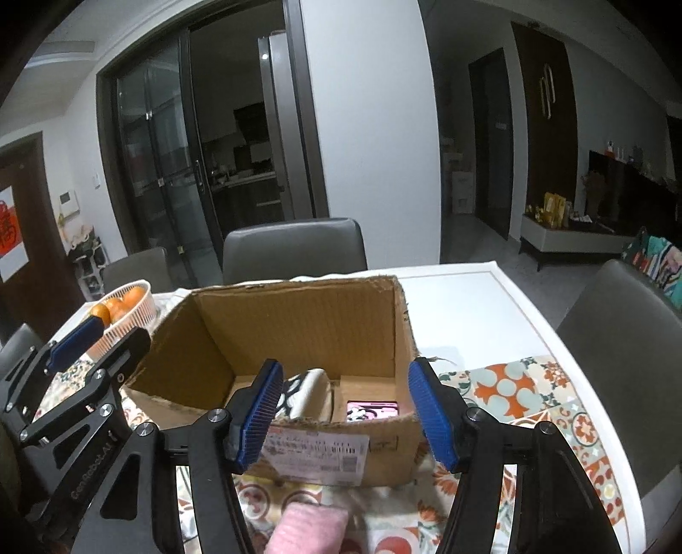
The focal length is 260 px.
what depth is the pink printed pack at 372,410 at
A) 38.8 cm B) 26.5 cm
B) 26.5 cm

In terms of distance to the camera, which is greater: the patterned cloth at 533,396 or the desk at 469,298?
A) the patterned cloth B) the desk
B) the desk

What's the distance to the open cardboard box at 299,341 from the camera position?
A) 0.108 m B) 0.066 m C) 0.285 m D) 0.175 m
C) 0.285 m

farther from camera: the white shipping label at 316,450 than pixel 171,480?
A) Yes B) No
A) Yes

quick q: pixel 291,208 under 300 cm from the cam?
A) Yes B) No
A) Yes

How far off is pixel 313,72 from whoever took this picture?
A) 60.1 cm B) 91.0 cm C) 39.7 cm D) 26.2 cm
B) 91.0 cm

